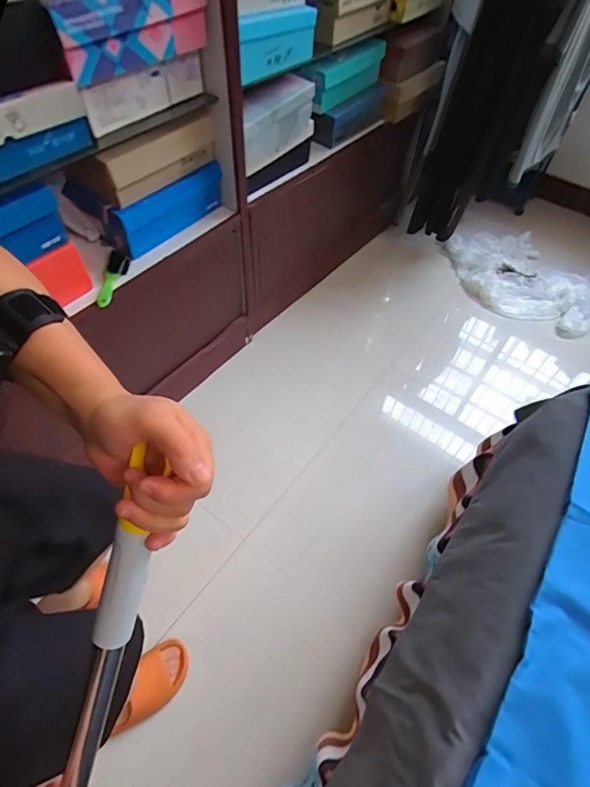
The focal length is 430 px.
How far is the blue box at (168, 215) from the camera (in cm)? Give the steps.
Opposite edges: (126, 236), (220, 185)
True size across the line of sight ≈ 27.1 cm
Apparent size = √((220 - 126)² + (236 - 185)²) = 107 px
Distance from the camera = focal length × true size / apparent size = 430 × 27.1 / 107 = 108.9 cm
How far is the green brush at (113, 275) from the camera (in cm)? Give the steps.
Opposite edges: (120, 250), (102, 309)
True size across the line of sight ≈ 14.4 cm
Apparent size = √((120 - 102)² + (309 - 250)²) = 62 px
Distance from the camera = focal length × true size / apparent size = 430 × 14.4 / 62 = 99.9 cm
